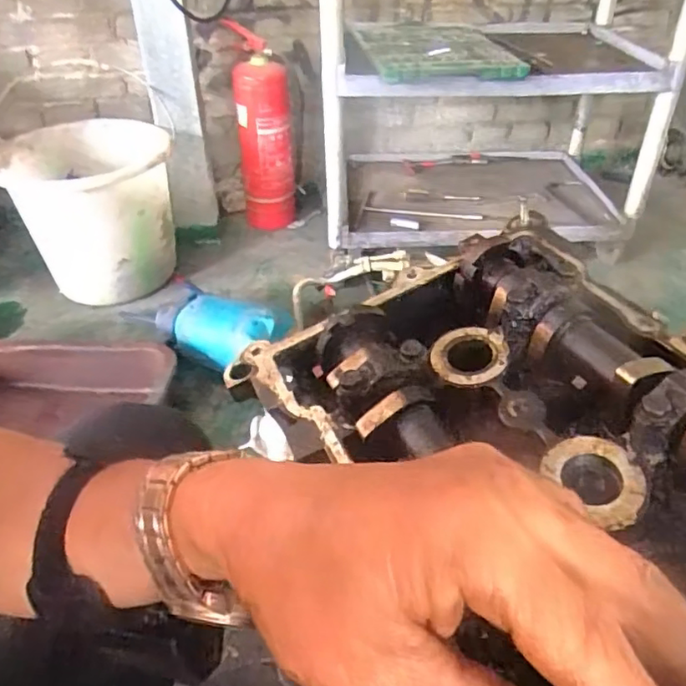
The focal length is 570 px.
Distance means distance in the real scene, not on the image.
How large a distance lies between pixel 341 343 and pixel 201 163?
1.112m

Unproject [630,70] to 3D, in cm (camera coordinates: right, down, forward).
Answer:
(55.1, -52.2, 100.8)

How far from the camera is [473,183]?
1373 millimetres

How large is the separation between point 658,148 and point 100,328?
1179 mm

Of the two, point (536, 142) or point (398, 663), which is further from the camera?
point (536, 142)

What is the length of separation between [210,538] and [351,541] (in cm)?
5.5

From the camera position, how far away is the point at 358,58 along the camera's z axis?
37.73 inches

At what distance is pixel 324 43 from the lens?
3.136 ft

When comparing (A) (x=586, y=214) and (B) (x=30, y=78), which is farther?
(B) (x=30, y=78)

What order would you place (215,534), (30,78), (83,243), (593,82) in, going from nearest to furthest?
(215,534) < (593,82) < (83,243) < (30,78)

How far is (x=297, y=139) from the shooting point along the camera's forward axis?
1.463 m

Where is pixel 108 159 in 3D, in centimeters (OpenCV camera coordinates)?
(-51.4, -41.2, 126.1)

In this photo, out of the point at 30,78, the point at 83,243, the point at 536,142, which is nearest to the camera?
the point at 83,243

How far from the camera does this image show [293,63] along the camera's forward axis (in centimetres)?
134.6

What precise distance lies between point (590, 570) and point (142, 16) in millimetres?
1235

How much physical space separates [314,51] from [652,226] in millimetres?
958

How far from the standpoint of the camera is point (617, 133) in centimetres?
159.6

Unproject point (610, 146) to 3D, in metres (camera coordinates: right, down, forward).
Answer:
(0.803, -0.591, 1.608)

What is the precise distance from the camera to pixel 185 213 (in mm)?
1406

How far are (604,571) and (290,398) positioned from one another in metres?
0.180

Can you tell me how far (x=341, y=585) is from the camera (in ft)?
0.515

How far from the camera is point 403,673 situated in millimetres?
153

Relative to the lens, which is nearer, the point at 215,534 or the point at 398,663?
the point at 398,663
